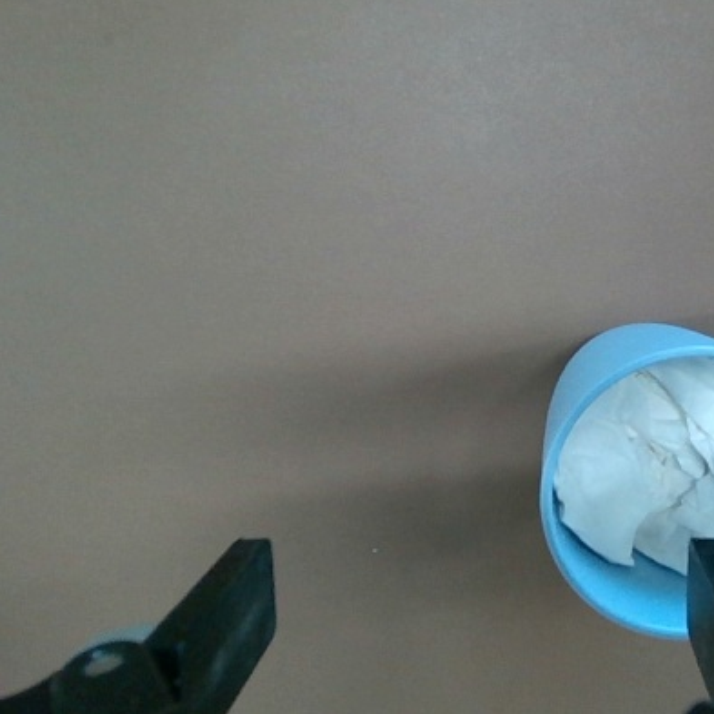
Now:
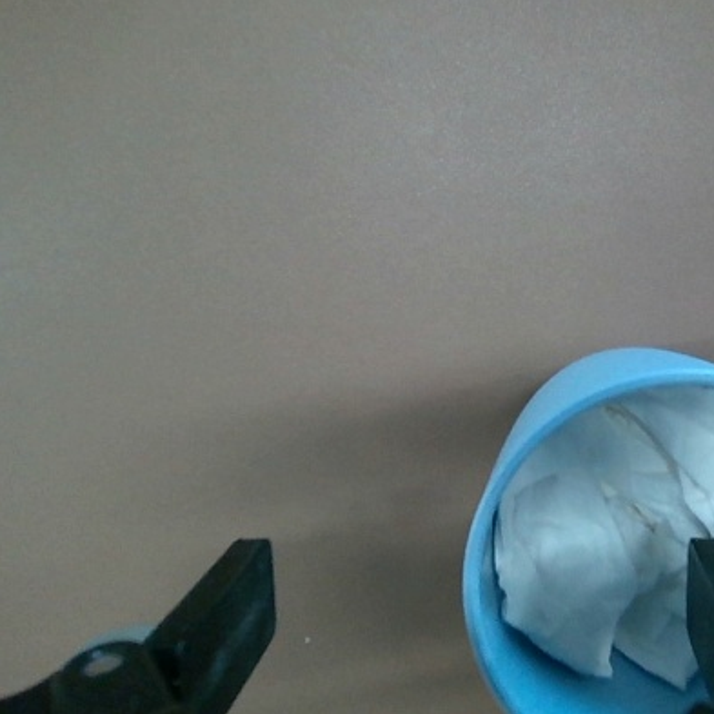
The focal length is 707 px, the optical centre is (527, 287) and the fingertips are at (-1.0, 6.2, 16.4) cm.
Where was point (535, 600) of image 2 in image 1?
[579, 509]
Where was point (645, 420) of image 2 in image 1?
[662, 380]
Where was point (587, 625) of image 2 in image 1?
[616, 529]
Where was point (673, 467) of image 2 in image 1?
[682, 416]
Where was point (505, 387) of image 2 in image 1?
[541, 351]
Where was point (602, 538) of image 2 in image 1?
[626, 467]
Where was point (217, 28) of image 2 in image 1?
[306, 44]
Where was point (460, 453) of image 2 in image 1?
[501, 402]
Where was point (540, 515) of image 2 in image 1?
[580, 449]
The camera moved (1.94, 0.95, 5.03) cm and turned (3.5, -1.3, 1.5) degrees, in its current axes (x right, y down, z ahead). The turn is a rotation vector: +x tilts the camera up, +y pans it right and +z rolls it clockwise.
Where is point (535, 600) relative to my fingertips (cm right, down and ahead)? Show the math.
In image 1: (579, 509)
Lens distortion: small
Corrected for the turn = (579, 509) rotated by (-3.5, 1.3, -1.5) degrees = (603, 556)
Parallax in x = 603 - 535 = 68 px
Pixels from centre = 603 - 527 = 76 px
Depth = (focal length * move right - pixels from centre * move ahead) / parallax = (707 * 1.94 - 76 * 5.03) / 68 = (1371.58 - 382.28) / 68 = 989.3 / 68 = 14.5 cm
Right of the camera = (x - centre x) * depth / focal length = (535 - 527) * 14.5 / 707 = 0.2 cm
Down from the camera = (y - centre y) * depth / focal length = (600 - 287) * 14.5 / 707 = 6.4 cm
Offset = (right, down, depth) - fingertips = (0.2, 6.4, 14.5) - (-1.0, 6.2, 16.4) = (1.2, 0.2, -1.9) cm
Between the fingers? yes
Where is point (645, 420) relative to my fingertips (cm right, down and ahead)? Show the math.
In image 1: (662, 380)
Lens distortion: small
Corrected for the turn = (662, 380) rotated by (-3.5, 1.3, -1.5) degrees = (683, 421)
Parallax in x = 683 - 645 = 38 px
Pixels from centre = 683 - 527 = 156 px
Depth = (focal length * move right - pixels from centre * move ahead) / parallax = (707 * 1.94 - 156 * 5.03) / 38 = (1371.58 - 784.68) / 38 = 586.9 / 38 = 15.4 cm
Right of the camera = (x - centre x) * depth / focal length = (645 - 527) * 15.4 / 707 = 2.6 cm
Down from the camera = (y - centre y) * depth / focal length = (420 - 287) * 15.4 / 707 = 2.9 cm
Offset = (right, down, depth) - fingertips = (2.6, 2.9, 15.4) - (-1.0, 6.2, 16.4) = (3.6, -3.3, -1.0) cm
Between the fingers? no
